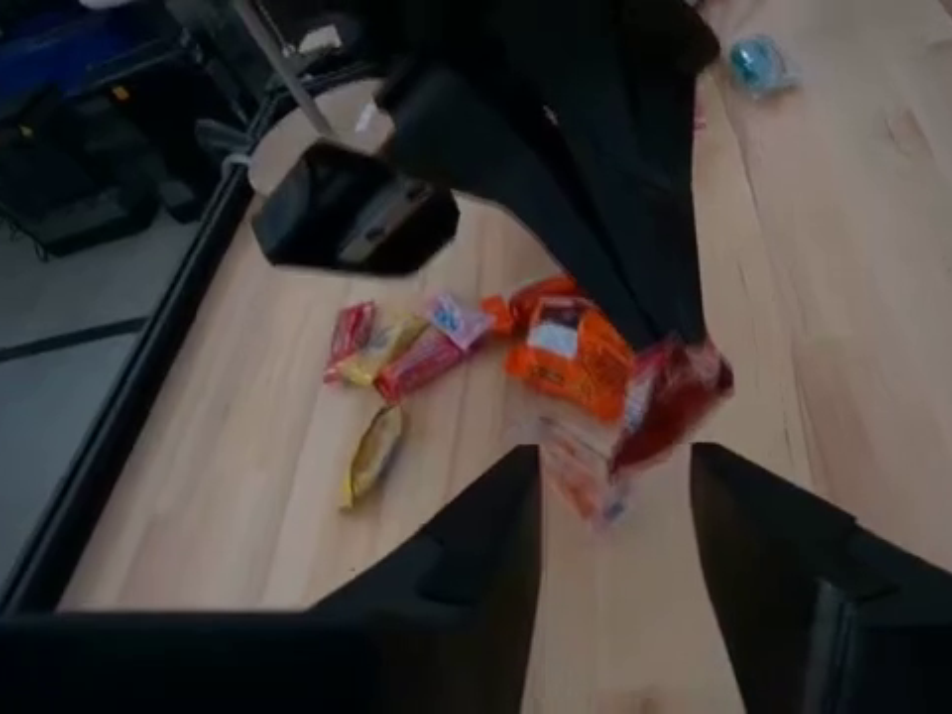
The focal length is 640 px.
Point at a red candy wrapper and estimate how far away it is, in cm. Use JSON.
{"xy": [433, 356], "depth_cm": 34.5}
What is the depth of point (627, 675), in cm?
22.9
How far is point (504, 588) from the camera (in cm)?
7.1
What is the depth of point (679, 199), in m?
0.137
